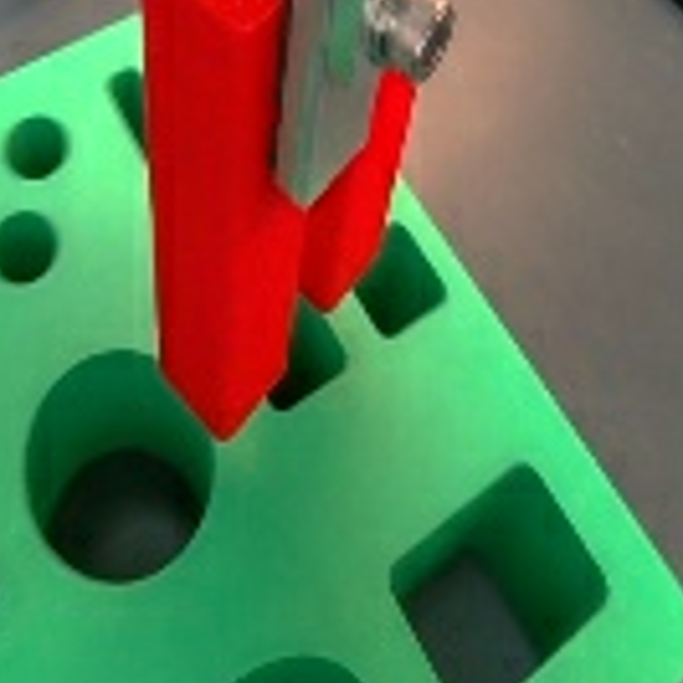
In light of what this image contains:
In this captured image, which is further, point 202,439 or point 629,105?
point 629,105

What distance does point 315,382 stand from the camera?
27.4cm

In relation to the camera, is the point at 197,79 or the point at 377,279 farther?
the point at 377,279

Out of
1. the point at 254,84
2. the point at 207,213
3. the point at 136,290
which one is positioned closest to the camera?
the point at 254,84

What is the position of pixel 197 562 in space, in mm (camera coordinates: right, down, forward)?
(-38, 44, 212)

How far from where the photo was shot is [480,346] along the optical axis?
0.843ft

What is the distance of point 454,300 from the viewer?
26.3 cm

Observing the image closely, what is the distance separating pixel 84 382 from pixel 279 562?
0.07m

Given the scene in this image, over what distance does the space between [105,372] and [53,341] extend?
0.02 m

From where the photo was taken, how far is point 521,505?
25.5 centimetres

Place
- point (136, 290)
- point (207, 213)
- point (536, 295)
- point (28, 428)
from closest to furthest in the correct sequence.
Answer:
point (207, 213), point (28, 428), point (136, 290), point (536, 295)

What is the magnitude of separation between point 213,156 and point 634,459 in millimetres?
224

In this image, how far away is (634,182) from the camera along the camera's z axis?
1.205 ft

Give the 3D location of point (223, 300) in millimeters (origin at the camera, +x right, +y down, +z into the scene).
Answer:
(-23, -6, 156)

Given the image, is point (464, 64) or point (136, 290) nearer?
point (136, 290)

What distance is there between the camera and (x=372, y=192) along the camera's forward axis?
0.638 feet

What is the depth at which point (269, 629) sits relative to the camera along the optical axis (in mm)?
210

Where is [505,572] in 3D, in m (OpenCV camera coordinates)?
(0.051, 0.055, 0.273)

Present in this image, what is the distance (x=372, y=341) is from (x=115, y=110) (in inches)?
4.22

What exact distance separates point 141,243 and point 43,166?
0.187ft

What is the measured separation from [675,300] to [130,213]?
0.718 ft

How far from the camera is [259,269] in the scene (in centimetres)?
15.8

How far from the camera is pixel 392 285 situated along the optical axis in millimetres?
288
